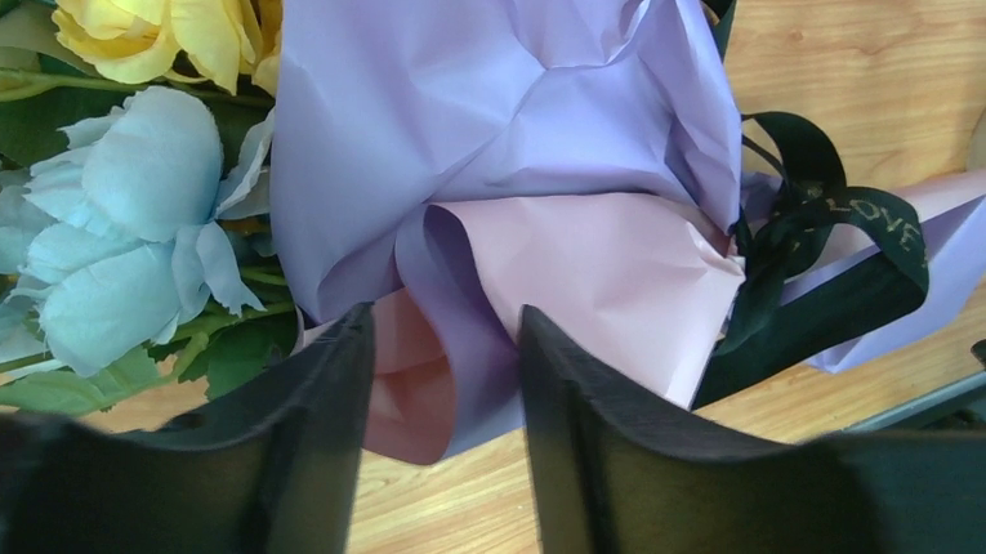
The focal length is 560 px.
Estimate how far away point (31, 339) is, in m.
0.134
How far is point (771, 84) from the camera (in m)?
0.290
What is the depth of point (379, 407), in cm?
15.4
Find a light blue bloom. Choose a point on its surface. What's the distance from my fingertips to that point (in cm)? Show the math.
Where the fingertips would meet: at (444, 316), depth ≈ 14.9 cm
Light blue bloom: at (126, 264), depth ≈ 11.8 cm
Forward = object depth - fingertip depth = 11.8 - 14.9 = -3.1 cm
Right of the fingertips ≈ -6.7 cm
Down from the fingertips ≈ -1.4 cm
Distance = √(forward² + right² + down²) = √((-3.1)² + (-6.7)² + (-1.4)²) = 7.5 cm
